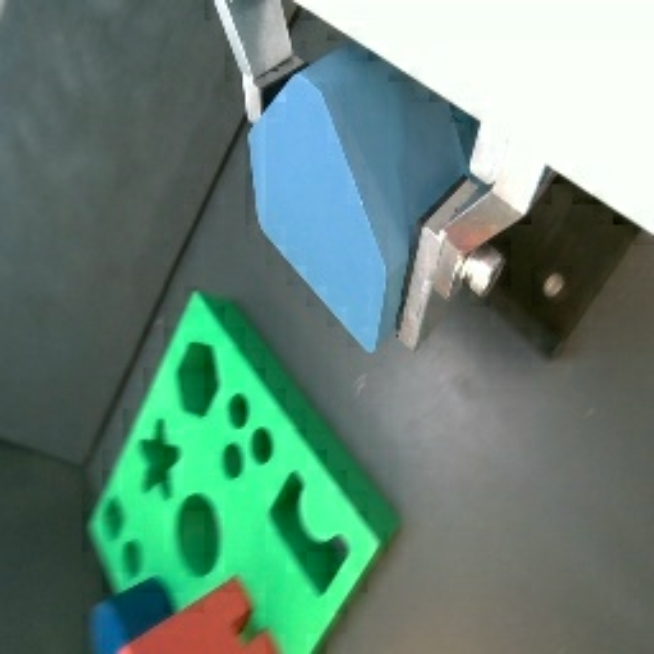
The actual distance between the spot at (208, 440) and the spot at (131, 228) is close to 20.0 centimetres.
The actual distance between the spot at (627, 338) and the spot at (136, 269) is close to 44.3 centimetres.
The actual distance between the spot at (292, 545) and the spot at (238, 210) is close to 25.0 centimetres.
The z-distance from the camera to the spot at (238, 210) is 41.4 centimetres.
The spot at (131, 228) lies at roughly 42.4 centimetres from the camera.
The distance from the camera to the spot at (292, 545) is 30.8 centimetres.
